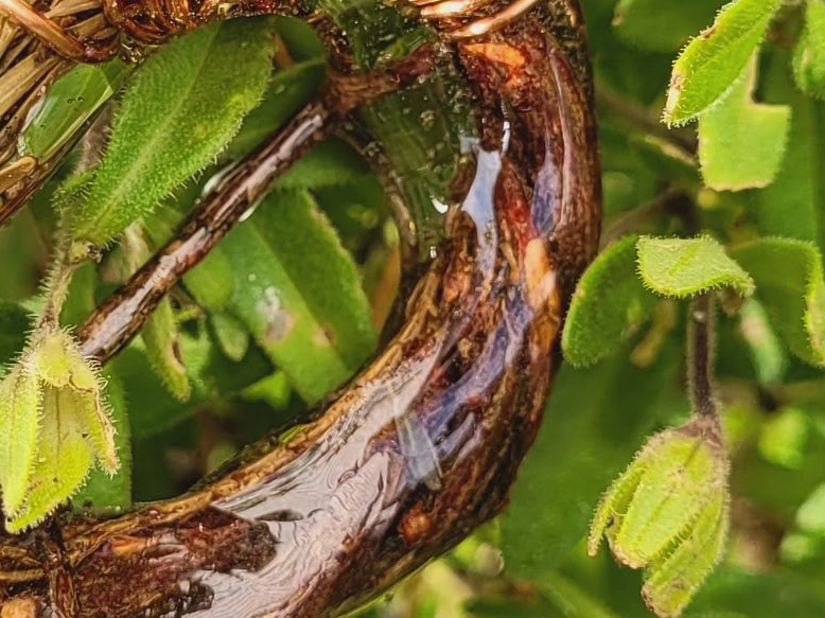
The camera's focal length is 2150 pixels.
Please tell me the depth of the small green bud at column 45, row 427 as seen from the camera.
Close to 4.2 inches.
